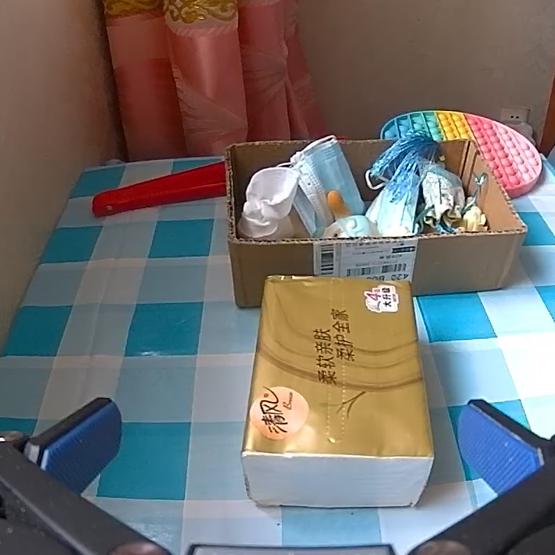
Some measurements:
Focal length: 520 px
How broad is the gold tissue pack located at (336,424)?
Approx. 93 mm.

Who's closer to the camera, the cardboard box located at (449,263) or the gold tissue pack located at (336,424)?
The gold tissue pack.

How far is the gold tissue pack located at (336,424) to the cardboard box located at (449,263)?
Approx. 185 mm.

